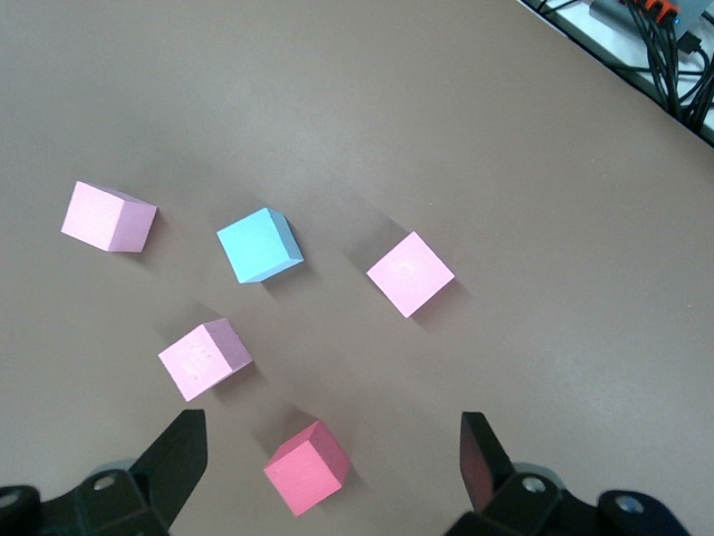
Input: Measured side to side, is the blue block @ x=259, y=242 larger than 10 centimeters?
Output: No
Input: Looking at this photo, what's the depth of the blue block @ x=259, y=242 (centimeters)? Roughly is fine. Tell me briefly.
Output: About 44 centimeters from the camera.
